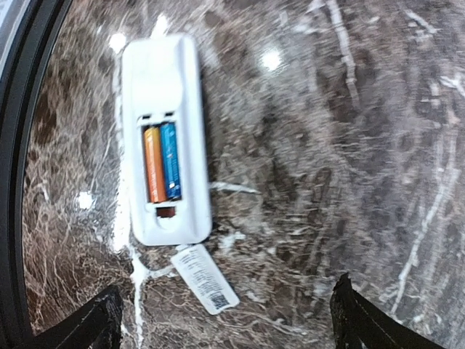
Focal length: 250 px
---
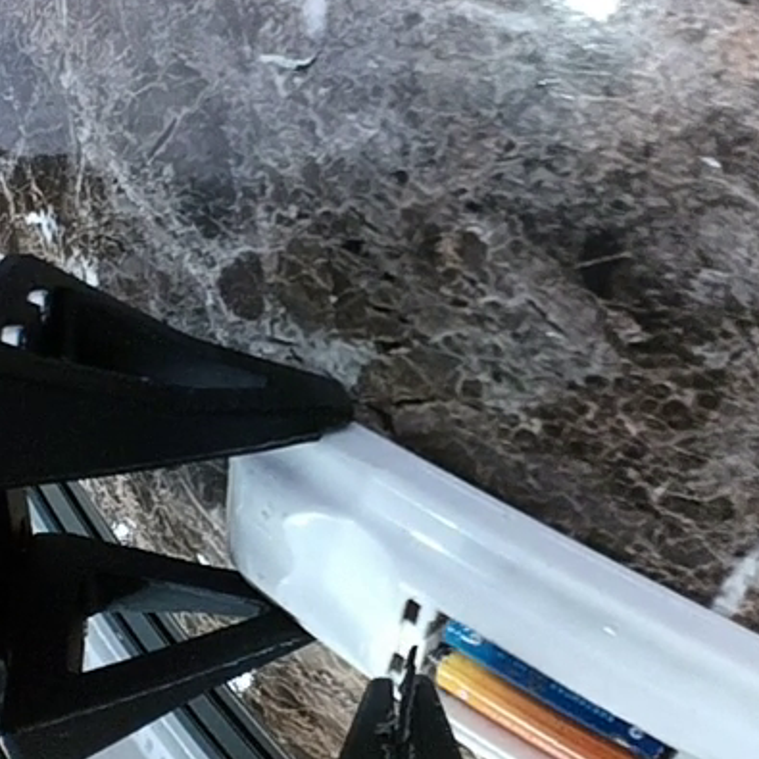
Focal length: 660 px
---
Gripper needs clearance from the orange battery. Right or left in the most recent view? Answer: left
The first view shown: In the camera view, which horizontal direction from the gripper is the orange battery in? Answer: left
